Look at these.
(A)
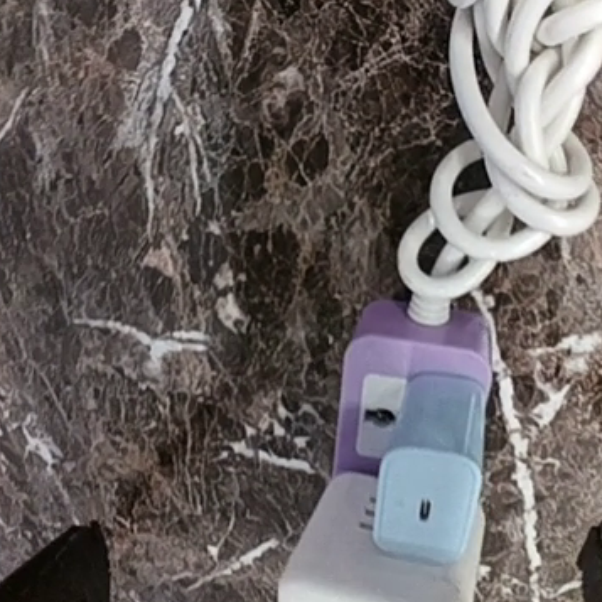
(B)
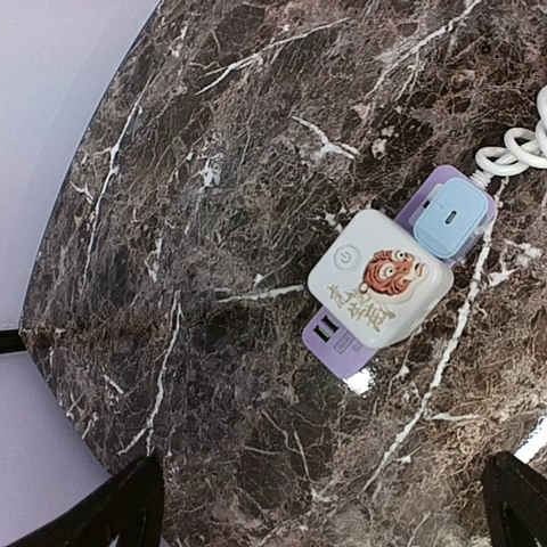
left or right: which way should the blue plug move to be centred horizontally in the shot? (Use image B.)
Left
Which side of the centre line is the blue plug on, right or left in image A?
Right
